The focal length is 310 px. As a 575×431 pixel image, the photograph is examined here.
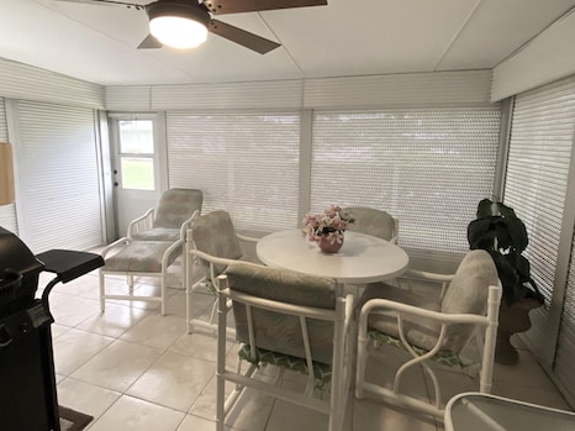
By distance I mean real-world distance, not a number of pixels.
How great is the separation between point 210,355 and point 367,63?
2731 mm

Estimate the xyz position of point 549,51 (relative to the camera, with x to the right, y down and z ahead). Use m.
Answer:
(1.61, -1.02, 1.99)

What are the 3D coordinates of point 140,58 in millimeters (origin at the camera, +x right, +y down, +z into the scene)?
(-1315, -1396, 2585)

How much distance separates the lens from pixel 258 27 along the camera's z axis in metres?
1.87

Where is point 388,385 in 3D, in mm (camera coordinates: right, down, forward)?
(611, 1044, 2122)

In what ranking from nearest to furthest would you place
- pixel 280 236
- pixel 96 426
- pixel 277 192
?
pixel 96 426
pixel 280 236
pixel 277 192

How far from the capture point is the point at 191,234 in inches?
89.1

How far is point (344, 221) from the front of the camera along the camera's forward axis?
7.32 ft

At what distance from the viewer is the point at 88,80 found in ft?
11.7

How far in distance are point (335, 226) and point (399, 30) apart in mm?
1329

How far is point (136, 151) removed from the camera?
4.26m

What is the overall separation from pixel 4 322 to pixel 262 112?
306cm

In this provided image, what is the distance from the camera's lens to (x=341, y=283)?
1.80m

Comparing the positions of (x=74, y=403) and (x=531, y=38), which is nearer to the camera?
(x=74, y=403)

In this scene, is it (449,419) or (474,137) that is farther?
(474,137)

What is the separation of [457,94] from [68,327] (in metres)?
4.00

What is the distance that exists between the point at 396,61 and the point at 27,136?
385cm

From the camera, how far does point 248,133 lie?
12.3ft

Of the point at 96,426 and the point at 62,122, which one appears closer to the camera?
the point at 96,426

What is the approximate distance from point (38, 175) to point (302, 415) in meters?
3.60

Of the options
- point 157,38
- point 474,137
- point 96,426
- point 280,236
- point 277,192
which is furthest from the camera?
point 277,192

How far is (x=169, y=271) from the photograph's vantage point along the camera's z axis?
11.6 ft

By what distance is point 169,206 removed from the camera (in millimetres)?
3691
